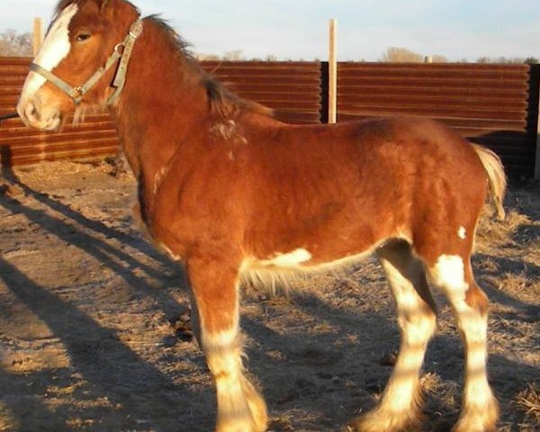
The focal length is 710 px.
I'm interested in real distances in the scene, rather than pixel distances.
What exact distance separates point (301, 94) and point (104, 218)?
6424mm

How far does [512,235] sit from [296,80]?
7194mm

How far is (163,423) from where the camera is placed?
14.0 ft

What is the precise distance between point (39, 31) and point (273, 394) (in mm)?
10657

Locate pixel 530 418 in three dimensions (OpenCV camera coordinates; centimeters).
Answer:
(152, 118, 412)

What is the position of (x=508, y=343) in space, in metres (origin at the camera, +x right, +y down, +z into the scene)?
(1.79, 0.96, 5.32)

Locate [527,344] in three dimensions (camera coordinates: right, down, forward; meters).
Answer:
(1.93, 0.96, 5.30)

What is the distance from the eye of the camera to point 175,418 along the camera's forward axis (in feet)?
14.2

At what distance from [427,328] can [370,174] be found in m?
1.12

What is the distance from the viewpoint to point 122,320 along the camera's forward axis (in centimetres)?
598

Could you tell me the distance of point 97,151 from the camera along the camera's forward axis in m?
14.7

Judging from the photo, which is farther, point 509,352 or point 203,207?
point 509,352

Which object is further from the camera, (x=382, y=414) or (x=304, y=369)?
(x=304, y=369)

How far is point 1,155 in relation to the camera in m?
12.8

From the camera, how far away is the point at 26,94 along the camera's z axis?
11.9 feet

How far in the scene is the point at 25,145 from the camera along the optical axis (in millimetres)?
13125

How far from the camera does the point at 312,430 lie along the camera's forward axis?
13.6ft

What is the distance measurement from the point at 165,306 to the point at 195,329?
7.38 feet

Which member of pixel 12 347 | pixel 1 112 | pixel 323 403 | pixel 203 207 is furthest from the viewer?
pixel 1 112

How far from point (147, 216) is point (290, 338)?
219 cm

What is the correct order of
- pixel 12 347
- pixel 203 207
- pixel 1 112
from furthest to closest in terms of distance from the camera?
pixel 1 112
pixel 12 347
pixel 203 207

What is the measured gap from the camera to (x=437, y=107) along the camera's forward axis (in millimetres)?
12922

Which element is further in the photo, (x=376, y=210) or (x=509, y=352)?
(x=509, y=352)
